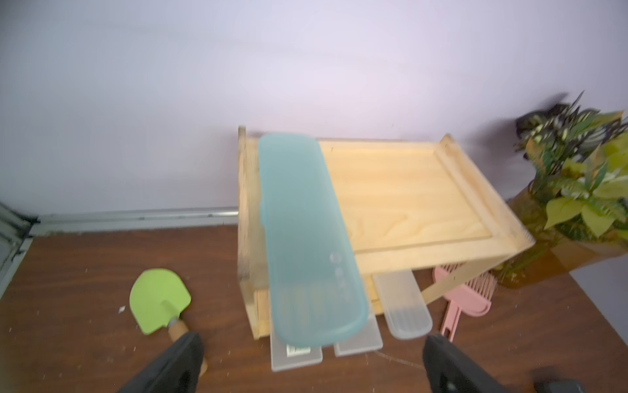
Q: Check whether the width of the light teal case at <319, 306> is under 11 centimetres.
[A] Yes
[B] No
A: A
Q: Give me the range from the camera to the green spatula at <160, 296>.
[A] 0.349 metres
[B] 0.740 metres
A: A
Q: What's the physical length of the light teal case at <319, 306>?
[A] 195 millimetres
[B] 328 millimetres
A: A
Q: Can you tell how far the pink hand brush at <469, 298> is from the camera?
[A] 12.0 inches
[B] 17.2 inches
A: B
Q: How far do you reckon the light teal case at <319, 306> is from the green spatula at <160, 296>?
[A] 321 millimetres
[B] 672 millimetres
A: A
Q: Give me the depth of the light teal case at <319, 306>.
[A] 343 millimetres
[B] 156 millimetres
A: B
